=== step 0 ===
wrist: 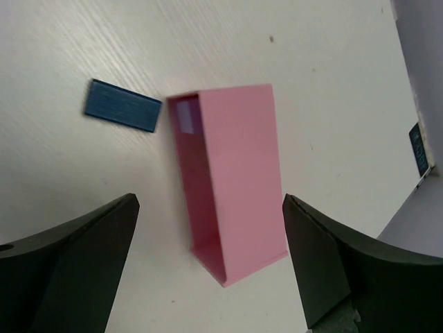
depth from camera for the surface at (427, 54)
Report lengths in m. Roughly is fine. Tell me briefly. The surface at (427, 54) sits 0.43m from the camera.
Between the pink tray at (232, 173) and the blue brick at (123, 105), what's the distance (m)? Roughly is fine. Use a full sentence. Measured in 3D, the distance from the pink tray at (232, 173) to the blue brick at (123, 105) is 0.11m.
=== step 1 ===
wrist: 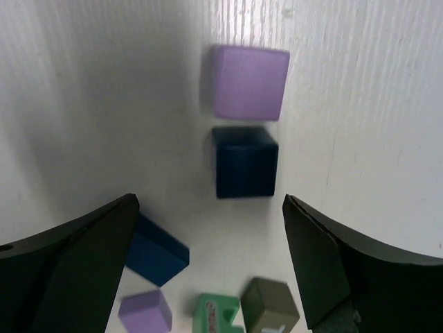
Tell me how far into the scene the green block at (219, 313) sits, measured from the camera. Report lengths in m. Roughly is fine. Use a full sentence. The distance from the camera to the green block at (219, 313) is 0.19m.
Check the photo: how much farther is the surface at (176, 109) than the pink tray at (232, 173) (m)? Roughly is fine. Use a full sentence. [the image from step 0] The depth of the surface at (176, 109) minus the depth of the pink tray at (232, 173) comes out to 0.04m.
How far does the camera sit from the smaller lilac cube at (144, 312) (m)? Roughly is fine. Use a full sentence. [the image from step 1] Seen from the camera, the smaller lilac cube at (144, 312) lies at a depth of 0.19m.
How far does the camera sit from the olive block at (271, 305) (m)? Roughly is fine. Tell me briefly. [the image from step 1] The camera depth at the olive block at (271, 305) is 0.18m.
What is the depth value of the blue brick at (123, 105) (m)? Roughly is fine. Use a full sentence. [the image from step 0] The photo places the blue brick at (123, 105) at a depth of 0.23m.
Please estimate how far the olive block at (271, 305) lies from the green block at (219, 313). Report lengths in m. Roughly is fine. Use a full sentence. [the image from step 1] A straight line from the olive block at (271, 305) to the green block at (219, 313) would be 0.04m long.
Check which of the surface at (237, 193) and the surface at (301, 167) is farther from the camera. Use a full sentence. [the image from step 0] Of the two, the surface at (237, 193) and the surface at (301, 167), the farther is the surface at (301, 167).
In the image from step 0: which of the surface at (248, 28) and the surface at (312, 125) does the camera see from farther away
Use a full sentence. From the camera's viewpoint, the farther of the surface at (248, 28) and the surface at (312, 125) is the surface at (312, 125).
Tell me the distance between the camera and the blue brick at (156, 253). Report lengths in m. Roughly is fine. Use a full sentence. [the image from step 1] The distance between the camera and the blue brick at (156, 253) comes out to 0.17m.
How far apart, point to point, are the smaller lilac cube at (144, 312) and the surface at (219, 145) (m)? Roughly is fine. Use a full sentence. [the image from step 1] The segment joining the smaller lilac cube at (144, 312) and the surface at (219, 145) has a length of 0.14m.
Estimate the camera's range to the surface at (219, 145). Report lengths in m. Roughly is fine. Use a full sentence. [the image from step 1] The distance between the camera and the surface at (219, 145) comes out to 0.13m.
